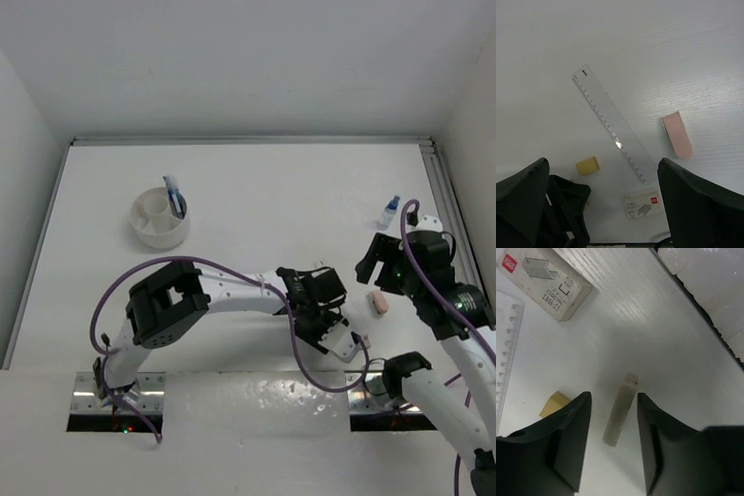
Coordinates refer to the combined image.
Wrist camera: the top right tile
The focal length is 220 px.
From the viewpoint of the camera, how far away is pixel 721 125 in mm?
311

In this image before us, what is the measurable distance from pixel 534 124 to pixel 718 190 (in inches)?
13.16

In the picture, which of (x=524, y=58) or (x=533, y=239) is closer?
(x=533, y=239)

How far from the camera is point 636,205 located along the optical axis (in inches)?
12.52

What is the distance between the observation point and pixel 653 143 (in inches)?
12.91

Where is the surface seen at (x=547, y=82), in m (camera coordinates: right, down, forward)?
(-0.123, -0.070, 0.360)

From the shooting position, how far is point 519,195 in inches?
3.65

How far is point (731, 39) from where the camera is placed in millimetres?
309

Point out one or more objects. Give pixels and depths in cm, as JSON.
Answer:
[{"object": "ruler", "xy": [614, 126], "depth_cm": 33.9}, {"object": "tan eraser", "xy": [587, 165], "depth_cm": 33.6}, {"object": "pink eraser", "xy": [676, 135], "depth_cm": 29.1}]

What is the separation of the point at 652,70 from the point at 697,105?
8.2cm

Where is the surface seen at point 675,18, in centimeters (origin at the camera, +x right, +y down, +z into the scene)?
(8.0, -15.3, 32.3)

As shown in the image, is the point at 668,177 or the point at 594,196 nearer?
the point at 668,177

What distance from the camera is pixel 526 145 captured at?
0.368 meters

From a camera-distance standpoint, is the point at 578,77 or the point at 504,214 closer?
the point at 504,214

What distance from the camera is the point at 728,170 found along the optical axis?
12.18 inches

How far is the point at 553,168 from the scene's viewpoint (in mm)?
358

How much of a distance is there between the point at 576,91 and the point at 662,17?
0.560 ft

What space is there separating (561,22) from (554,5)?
0.033 m
